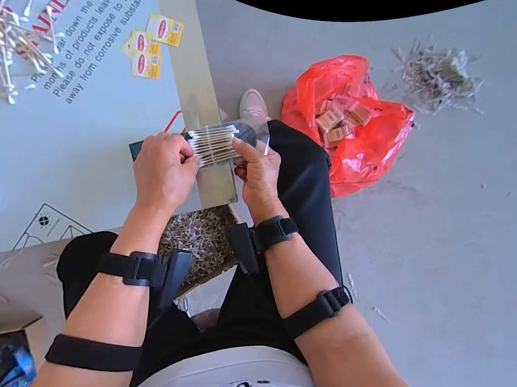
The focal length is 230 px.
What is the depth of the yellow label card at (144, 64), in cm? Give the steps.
Edge pixels: (131, 65), (161, 65)
Physical size ≈ 4.7 cm
Size in the image = 161 - 131 = 30 px
Depth = focal length * physical size / size in the image = 230 * 4.7 / 30 = 36.0 cm
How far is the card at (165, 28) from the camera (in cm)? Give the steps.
Edge pixels: (147, 25), (181, 35)
Physical size ≈ 5.7 cm
Size in the image = sqrt((181 - 147)^2 + (35 - 25)^2) = 35 px
Depth = focal length * physical size / size in the image = 230 * 5.7 / 35 = 37.5 cm
